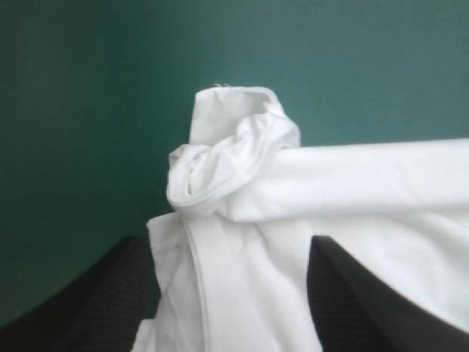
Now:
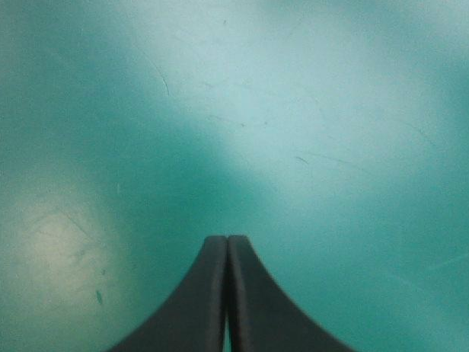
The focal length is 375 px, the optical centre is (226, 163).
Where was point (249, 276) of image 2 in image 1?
on the gripper
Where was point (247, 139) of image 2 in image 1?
out of view
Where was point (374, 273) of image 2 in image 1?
out of view
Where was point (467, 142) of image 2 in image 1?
out of view
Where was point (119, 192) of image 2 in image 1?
out of view
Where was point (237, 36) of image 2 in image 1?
out of view
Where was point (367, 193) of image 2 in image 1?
out of view
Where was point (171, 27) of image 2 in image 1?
out of view
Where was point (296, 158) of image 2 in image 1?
out of view
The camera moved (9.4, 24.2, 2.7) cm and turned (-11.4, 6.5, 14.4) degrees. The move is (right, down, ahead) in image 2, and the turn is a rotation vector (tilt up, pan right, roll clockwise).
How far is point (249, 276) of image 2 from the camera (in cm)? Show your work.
Match in image 1: it moves with the camera, so can't triangulate
Estimated depth ≈ 9.0 cm
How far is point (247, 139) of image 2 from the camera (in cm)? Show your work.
Match in image 1: out of view, so can't triangulate
Estimated depth ≈ 23.0 cm
